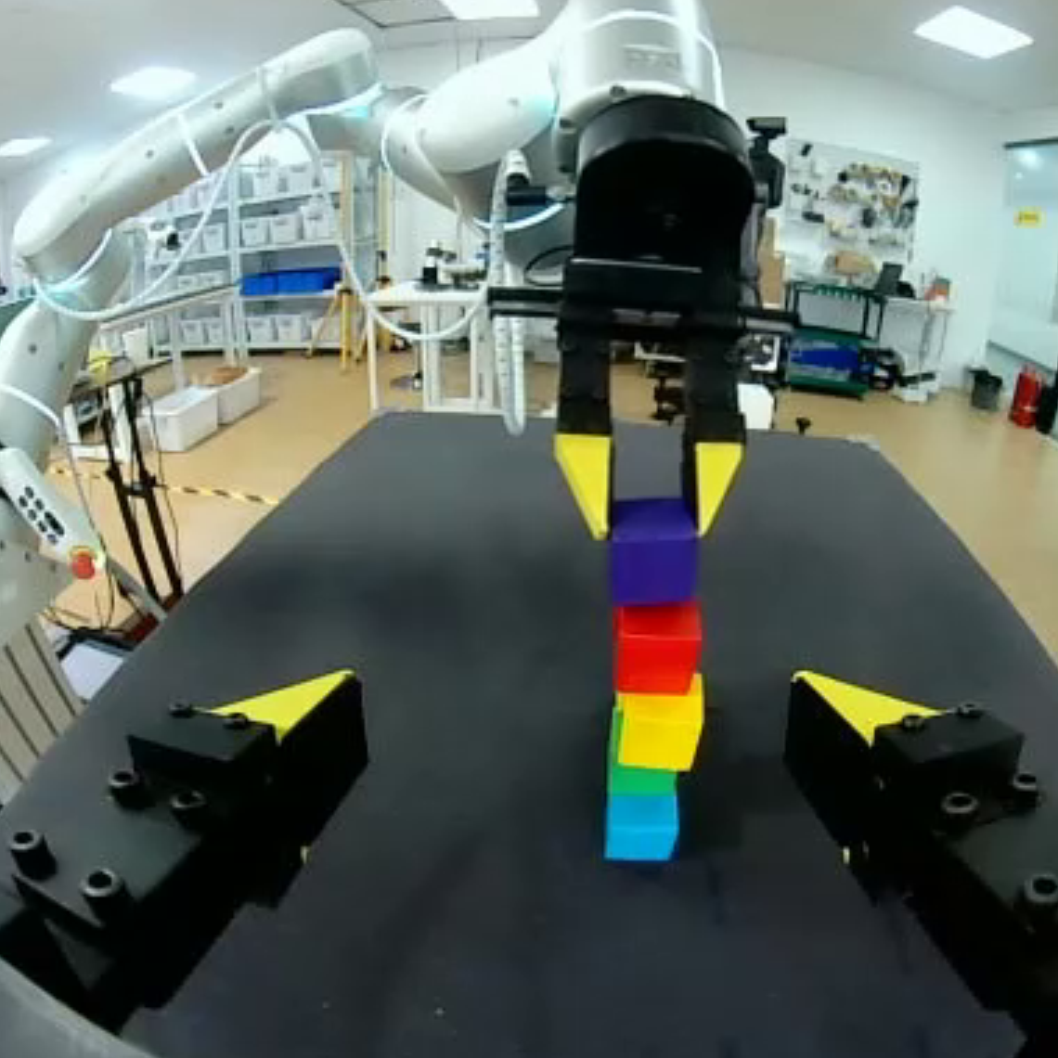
Question: How distant is the red cube seen at [655, 636] from the purple cube seen at [650, 530]? Roughly is fine. Reply in plain English.
Answer: I get 39 mm.

Question: Find the depth of the yellow cube seen at [664, 725]. Roughly is fine. Reply in plain English.
Answer: Somewhere near 208 mm.

Question: Can you estimate how wide the red cube seen at [655, 636] actually is? Roughly is fine. Reply in plain English.
Answer: Best guess: 31 mm.

